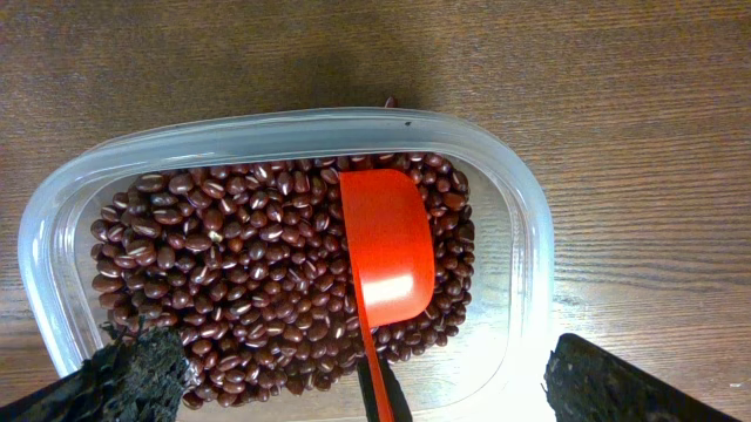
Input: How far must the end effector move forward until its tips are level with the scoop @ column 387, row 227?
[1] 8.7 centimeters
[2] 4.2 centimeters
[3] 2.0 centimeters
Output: 2
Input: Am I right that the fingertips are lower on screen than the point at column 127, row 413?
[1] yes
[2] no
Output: 2
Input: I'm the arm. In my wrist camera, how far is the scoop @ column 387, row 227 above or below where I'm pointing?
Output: 1.3 centimeters up
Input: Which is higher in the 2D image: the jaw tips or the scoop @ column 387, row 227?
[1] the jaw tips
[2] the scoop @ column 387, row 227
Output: 2
